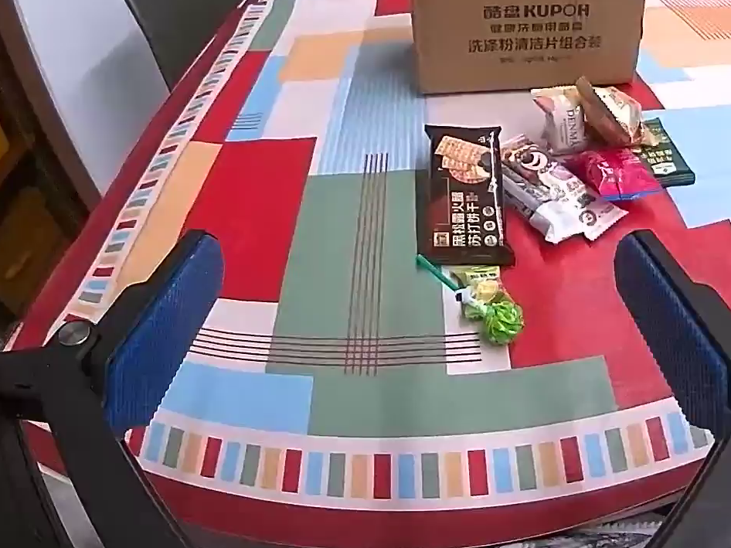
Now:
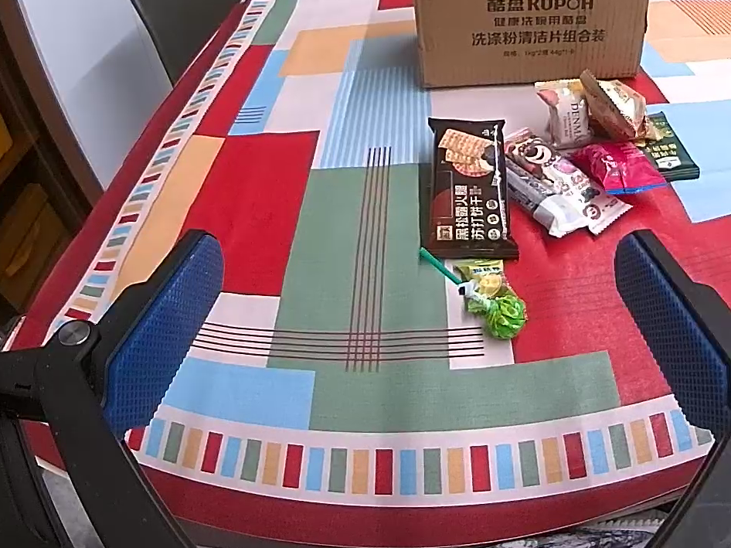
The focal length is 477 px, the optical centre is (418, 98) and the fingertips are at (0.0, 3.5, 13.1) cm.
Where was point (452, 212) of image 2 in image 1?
[449, 219]
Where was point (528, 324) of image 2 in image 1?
[525, 329]
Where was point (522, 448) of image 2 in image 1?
[520, 452]
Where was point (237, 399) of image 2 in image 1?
[236, 404]
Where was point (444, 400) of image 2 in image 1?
[442, 405]
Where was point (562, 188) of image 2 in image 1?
[559, 194]
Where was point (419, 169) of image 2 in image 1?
[416, 176]
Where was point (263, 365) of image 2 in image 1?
[262, 370]
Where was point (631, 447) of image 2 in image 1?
[628, 451]
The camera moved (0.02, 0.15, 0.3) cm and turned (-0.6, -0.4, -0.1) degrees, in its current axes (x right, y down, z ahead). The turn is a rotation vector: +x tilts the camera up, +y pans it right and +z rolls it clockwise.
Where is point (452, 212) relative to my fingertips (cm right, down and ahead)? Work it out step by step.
In image 1: (449, 219)
Lens distortion: small
Corrected for the turn = (449, 219) rotated by (0.6, 0.4, 0.1) degrees = (452, 214)
Parallax in y = 214 - 212 = 2 px, too small to triangulate
Depth ≈ 31.5 cm
Right of the camera ≈ 2.3 cm
Down from the camera ≈ 7.7 cm
From the fingertips = (right, down, depth) - fingertips = (2.3, 7.7, 31.5) - (0.0, 3.5, 13.1) = (2.3, 4.2, 18.4) cm
Between the fingers? no
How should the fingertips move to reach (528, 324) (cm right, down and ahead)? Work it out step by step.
In image 1: (525, 329)
Lens distortion: too large to triangulate
Depth ≈ 25.7 cm
Right of the camera ≈ 6.6 cm
Down from the camera ≈ 13.5 cm
From the fingertips = (right, down, depth) - fingertips = (6.6, 13.5, 25.7) - (0.0, 3.5, 13.1) = (6.6, 10.0, 12.6) cm
Between the fingers? no
